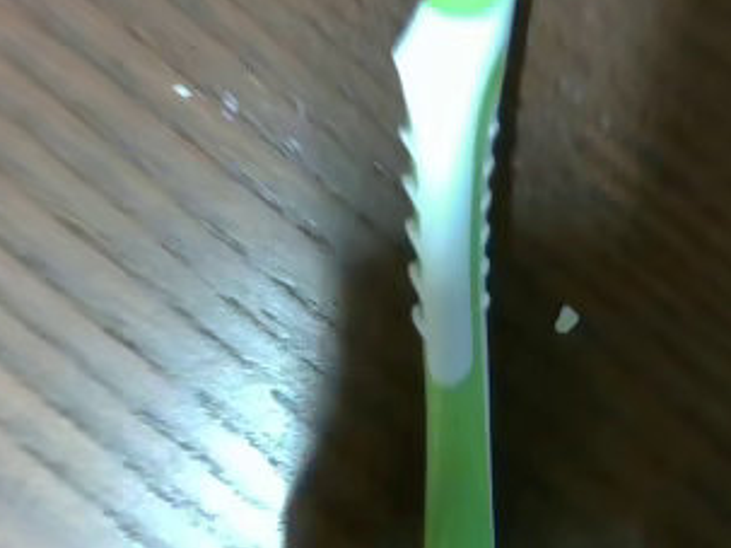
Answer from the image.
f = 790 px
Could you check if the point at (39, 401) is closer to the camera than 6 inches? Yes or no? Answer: yes
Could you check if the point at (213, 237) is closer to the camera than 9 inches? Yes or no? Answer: yes
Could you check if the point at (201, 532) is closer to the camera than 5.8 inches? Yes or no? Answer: yes
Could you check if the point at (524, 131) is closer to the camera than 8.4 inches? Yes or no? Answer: yes
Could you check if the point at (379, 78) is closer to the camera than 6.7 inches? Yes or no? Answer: yes
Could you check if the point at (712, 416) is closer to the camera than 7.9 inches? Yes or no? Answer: yes
